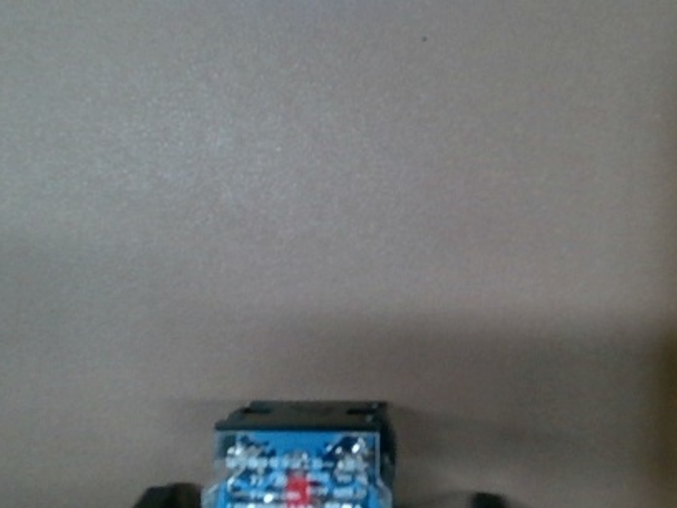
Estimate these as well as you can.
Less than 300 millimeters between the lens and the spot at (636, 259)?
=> yes
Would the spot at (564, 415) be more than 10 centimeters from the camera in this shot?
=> yes
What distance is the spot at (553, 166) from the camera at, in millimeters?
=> It's 144 millimeters away.
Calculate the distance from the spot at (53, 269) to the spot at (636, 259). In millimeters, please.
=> About 137 millimeters, straight-line.
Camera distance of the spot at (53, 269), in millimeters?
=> Looks like 159 millimeters.
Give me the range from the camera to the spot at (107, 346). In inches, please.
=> Roughly 6.2 inches.
